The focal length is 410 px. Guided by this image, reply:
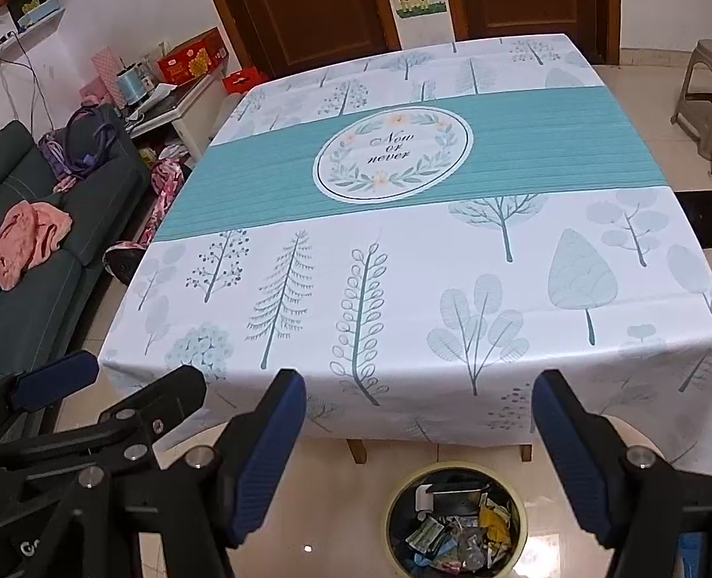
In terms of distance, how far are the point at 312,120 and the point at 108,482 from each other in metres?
0.59

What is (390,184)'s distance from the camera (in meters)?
0.43

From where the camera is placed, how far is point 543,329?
277mm

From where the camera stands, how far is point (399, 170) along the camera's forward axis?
44.2cm

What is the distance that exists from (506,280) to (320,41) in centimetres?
225.6

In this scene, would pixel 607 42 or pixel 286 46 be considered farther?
pixel 286 46

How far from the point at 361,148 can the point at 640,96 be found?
1.76 m

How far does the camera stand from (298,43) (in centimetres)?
205.8

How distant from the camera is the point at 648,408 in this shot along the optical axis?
33.1 cm

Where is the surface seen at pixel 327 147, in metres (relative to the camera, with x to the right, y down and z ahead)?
(-0.041, -0.189, 0.522)

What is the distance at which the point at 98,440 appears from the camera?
9.4 centimetres

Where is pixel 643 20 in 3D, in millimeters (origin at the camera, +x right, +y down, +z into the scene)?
(1458, -1430, 1373)

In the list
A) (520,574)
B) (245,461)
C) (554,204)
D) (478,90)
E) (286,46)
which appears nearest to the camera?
(245,461)

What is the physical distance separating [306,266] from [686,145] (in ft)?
5.38

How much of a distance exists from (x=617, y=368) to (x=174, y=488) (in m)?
0.30

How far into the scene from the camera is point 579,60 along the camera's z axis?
1.631ft

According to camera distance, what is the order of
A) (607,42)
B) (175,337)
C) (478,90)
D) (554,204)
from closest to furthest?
(554,204) < (175,337) < (478,90) < (607,42)

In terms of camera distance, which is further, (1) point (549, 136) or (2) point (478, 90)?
(2) point (478, 90)

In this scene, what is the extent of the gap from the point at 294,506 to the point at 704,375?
0.90 m

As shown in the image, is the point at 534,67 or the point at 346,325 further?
the point at 534,67

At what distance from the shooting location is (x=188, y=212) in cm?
54.3

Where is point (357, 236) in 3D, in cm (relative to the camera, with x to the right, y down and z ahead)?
(0.1, -5.2, 39.9)

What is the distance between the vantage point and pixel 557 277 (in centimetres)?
29.8
